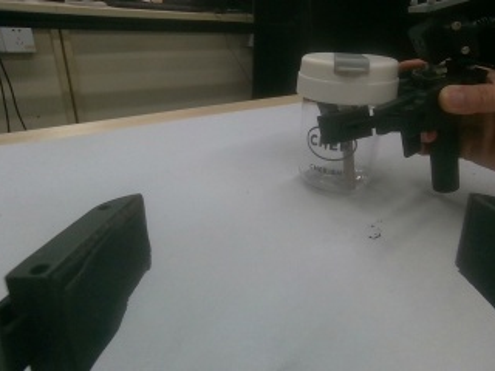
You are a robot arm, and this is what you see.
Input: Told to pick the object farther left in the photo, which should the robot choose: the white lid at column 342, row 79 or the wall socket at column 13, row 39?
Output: the wall socket
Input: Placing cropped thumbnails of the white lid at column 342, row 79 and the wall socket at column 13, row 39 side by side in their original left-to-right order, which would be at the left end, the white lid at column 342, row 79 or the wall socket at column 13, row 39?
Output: the wall socket
